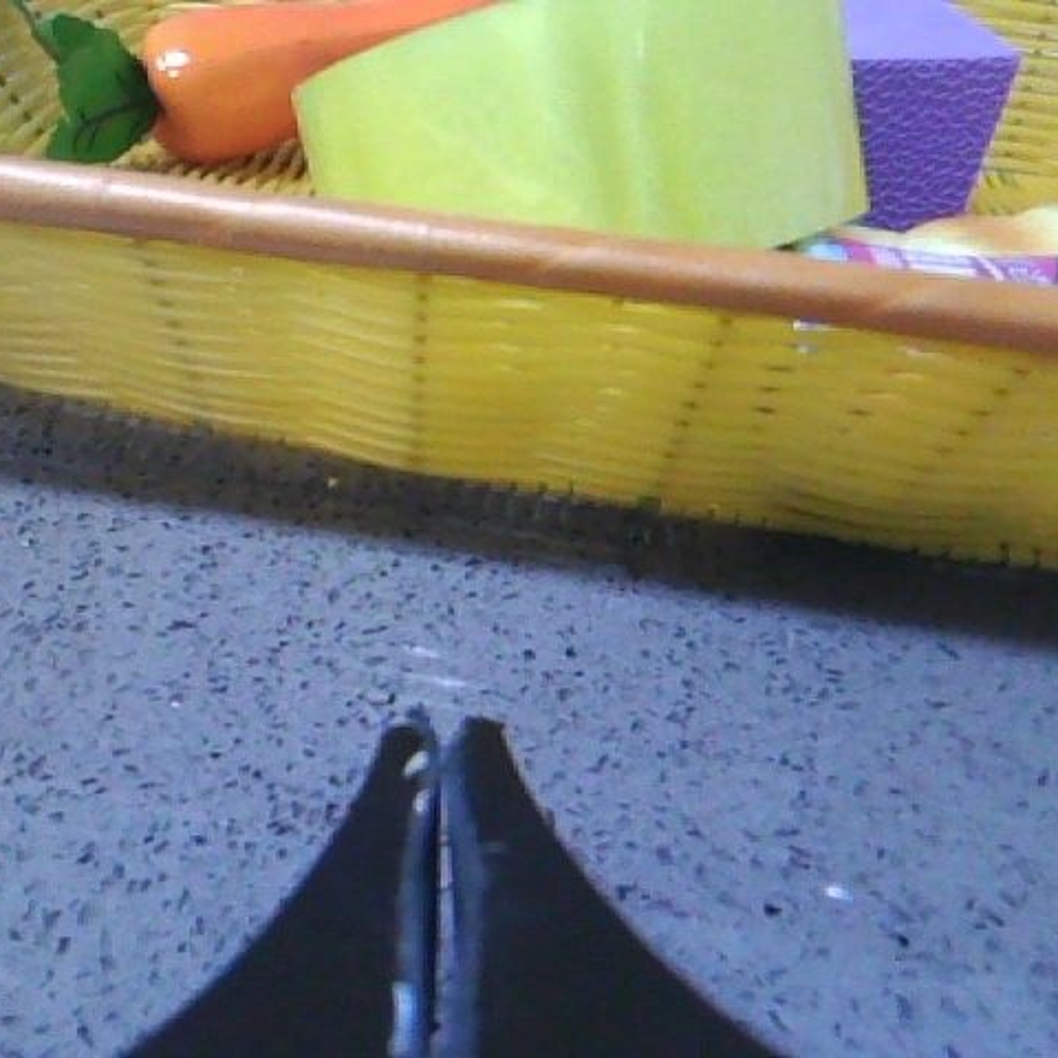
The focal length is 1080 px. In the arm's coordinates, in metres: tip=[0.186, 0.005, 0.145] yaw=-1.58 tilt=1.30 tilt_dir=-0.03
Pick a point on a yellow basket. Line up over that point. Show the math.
Yellow basket: pixel (386, 355)
Spot straight below the gripper: (427, 1009)
Error right in the picture ≈ -0.008 m
Error up in the picture ≈ 0.089 m
Picture right, in the arm's axes = (cos(yaw), sin(yaw)) = (cos(-1.58), sin(-1.58)) = (-0.009, -1.000)
Picture up, in the arm's axes = (-sin(yaw), cos(yaw)) = (1.000, -0.009)
Move = error right * picture right + error up * picture up = -0.008 * (-0.009, -1.000) + 0.089 * (1.000, -0.009) = (0.089, 0.007) m
Goal = tip + move = (0.186, 0.005) + (0.089, 0.007) = (0.275, 0.012) m
Length of the move = sqrt(0.089^2 + 0.007^2) = 0.089 m
Lined up to begin with (within 0.02 m)? 0.089 >= 0.02, so no
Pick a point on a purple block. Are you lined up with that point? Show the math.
Purple block: pixel (924, 102)
Spot straight below the gripper: (427, 1009)
Error right in the picture ≈ 0.131 m
Error up in the picture ≈ 0.213 m
Picture right, in the arm's axes = (cos(yaw), sin(yaw)) = (cos(-1.58), sin(-1.58)) = (-0.009, -1.000)
Picture up, in the arm's axes = (-sin(yaw), cos(yaw)) = (1.000, -0.009)
Move = error right * picture right + error up * picture up = 0.131 * (-0.009, -1.000) + 0.213 * (1.000, -0.009) = (0.212, -0.133) m
Goal = tip + move = (0.186, 0.005) + (0.212, -0.133) = (0.398, -0.128) m
Length of the move = sqrt(0.212^2 + (-0.133)^2) = 0.250 m
Lined up (within 0.02 m)? 0.250 >= 0.02, so no
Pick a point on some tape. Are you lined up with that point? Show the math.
Tape: pixel (609, 111)
Spot straight below the gripper: (427, 1009)
Error right in the picture ≈ 0.028 m
Error up in the picture ≈ 0.105 m
Picture right, in the arm's axes = (cos(yaw), sin(yaw)) = (cos(-1.58), sin(-1.58)) = (-0.009, -1.000)
Picture up, in the arm's axes = (-sin(yaw), cos(yaw)) = (1.000, -0.009)
Move = error right * picture right + error up * picture up = 0.028 * (-0.009, -1.000) + 0.105 * (1.000, -0.009) = (0.105, -0.029) m
Goal = tip + move = (0.186, 0.005) + (0.105, -0.029) = (0.291, -0.024) m
Length of the move = sqrt(0.105^2 + (-0.029)^2) = 0.109 m
Lined up (within 0.02 m)? 0.109 >= 0.02, so no
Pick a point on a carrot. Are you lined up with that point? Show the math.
Carrot: pixel (278, 65)
Spot straight below the gripper: (427, 1009)
Error right in the picture ≈ -0.041 m
Error up in the picture ≈ 0.257 m
Picture right, in the arm's axes = (cos(yaw), sin(yaw)) = (cos(-1.58), sin(-1.58)) = (-0.009, -1.000)
Picture up, in the arm's axes = (-sin(yaw), cos(yaw)) = (1.000, -0.009)
Move = error right * picture right + error up * picture up = -0.041 * (-0.009, -1.000) + 0.257 * (1.000, -0.009) = (0.257, 0.039) m
Goal = tip + move = (0.186, 0.005) + (0.257, 0.039) = (0.443, 0.044) m
Length of the move = sqrt(0.257^2 + 0.039^2) = 0.260 m
Lined up (within 0.02 m)? 0.260 >= 0.02, so no
